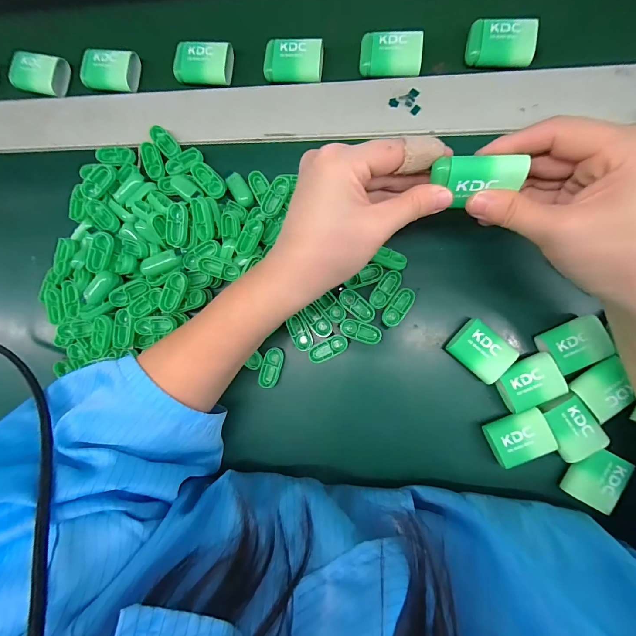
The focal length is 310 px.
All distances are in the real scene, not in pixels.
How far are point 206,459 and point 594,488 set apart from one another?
0.30m

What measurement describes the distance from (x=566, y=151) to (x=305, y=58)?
0.22 meters

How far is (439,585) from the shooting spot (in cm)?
17.1

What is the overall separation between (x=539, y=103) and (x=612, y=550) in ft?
1.06

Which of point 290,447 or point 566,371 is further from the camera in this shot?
point 290,447

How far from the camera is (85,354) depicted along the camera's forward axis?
0.28 meters

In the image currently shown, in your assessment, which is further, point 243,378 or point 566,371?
point 243,378

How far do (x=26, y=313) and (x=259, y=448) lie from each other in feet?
0.94

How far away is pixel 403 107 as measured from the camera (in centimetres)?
26.8

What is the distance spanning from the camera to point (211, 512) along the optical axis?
0.21 metres

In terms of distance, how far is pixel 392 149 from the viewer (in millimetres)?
174

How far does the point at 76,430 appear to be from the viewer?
0.661 feet

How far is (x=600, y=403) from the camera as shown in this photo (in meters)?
0.23

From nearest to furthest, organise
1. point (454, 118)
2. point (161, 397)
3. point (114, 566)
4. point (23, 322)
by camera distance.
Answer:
point (114, 566) → point (161, 397) → point (454, 118) → point (23, 322)

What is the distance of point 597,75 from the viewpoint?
0.833ft

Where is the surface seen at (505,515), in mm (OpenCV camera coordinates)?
(128, 135, 213)

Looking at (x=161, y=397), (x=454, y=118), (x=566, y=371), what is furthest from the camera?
(x=454, y=118)

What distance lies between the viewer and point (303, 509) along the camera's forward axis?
8.18 inches

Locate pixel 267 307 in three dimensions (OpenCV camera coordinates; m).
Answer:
(-0.032, -0.006, 0.194)

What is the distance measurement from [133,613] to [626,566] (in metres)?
0.25

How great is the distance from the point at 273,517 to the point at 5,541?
0.14 metres

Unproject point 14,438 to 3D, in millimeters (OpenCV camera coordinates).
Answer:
(-196, 78, 199)

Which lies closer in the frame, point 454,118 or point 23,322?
point 454,118
